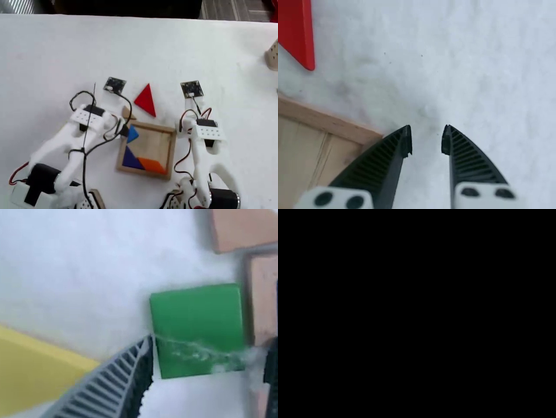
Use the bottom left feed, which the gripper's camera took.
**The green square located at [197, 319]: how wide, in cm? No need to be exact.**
roughly 4 cm

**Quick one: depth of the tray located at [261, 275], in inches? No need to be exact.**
Maybe 5 in.

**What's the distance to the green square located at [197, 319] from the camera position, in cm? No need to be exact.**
Depth: 12 cm.

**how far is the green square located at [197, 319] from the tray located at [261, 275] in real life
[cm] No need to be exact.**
3 cm or so.

